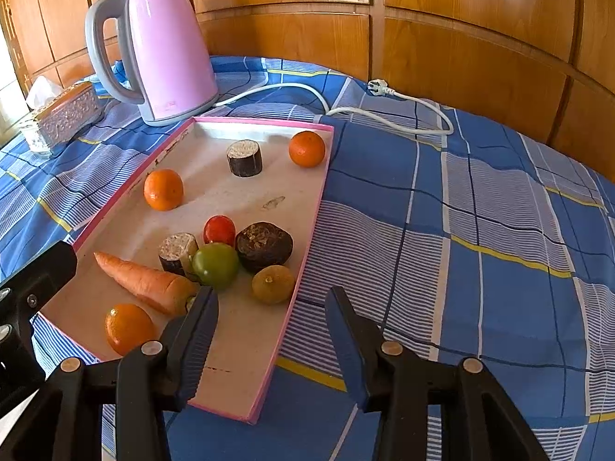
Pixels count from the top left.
Measuring horizontal pixel position from the image's left edge, is the carrot farther from that edge than the yellow fruit near <273, 285>? -> no
If this photo were rotated 180 degrees, which side of the carrot would the yellow fruit near <273, 285> be on: left or right? -> left
